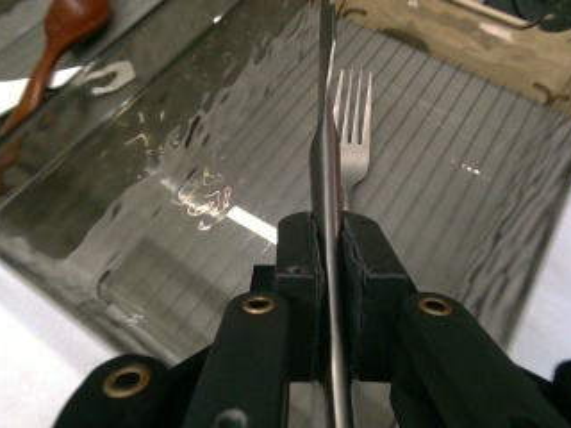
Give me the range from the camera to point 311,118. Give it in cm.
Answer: From the viewpoint of this photo, point 311,118 is 23.2 cm away.
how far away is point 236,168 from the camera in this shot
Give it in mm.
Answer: The distance from the camera to point 236,168 is 217 mm.
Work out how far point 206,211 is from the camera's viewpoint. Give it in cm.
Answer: Relative to the camera, point 206,211 sits at a depth of 20.7 cm.
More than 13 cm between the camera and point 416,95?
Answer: Yes.
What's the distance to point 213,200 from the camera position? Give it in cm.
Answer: Measured from the camera, point 213,200 is 21.0 cm away.
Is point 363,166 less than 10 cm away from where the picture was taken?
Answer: No.
